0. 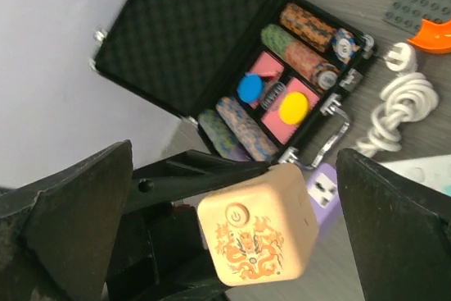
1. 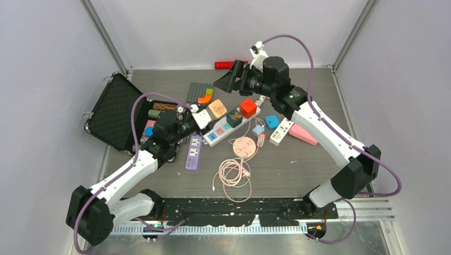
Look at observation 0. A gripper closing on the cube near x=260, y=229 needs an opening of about 7 cm.
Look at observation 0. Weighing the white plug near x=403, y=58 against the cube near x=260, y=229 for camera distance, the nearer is the cube.
